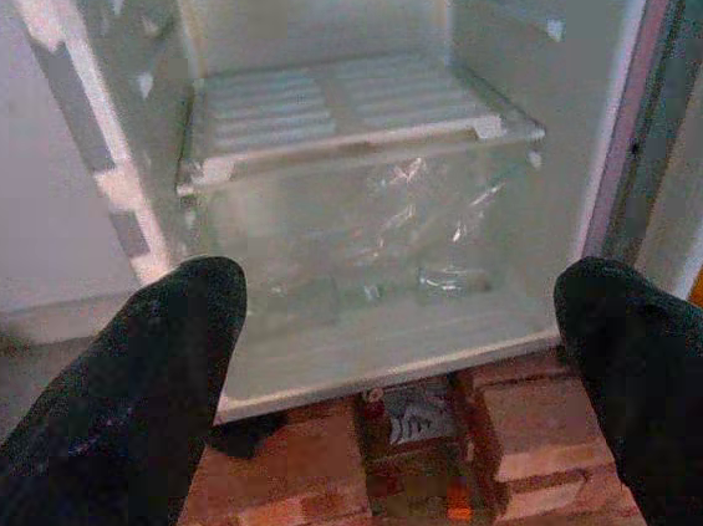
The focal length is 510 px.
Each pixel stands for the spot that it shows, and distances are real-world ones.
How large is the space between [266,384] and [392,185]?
26.1 cm

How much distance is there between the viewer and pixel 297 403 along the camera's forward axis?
579 millimetres

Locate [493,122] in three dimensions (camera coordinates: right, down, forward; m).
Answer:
(0.140, -0.139, 0.495)

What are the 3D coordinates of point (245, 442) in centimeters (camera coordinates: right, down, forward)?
(-11.8, 20.0, 57.2)

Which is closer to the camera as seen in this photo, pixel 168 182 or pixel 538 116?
pixel 168 182

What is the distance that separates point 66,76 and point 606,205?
44.5cm

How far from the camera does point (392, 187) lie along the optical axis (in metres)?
0.534

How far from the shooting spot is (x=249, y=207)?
539mm

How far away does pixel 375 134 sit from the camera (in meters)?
0.486

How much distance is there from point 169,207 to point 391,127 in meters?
0.218

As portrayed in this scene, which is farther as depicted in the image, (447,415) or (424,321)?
(447,415)

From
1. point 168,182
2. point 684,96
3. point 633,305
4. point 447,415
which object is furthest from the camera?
point 447,415

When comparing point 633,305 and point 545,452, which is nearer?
point 633,305

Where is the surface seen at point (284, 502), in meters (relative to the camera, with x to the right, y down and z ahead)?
(-0.070, 0.250, 0.534)

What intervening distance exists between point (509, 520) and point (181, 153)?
0.605 metres

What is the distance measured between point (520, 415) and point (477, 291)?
0.161 metres

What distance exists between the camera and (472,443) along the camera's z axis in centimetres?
68.2

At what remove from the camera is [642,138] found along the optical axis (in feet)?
1.317

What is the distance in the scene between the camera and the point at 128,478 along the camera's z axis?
0.204ft

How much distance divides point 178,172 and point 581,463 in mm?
536

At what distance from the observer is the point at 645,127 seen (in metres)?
0.397

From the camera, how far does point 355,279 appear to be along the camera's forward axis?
61.2cm

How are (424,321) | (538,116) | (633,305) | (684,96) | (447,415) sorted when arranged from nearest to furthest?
(633,305)
(684,96)
(538,116)
(424,321)
(447,415)
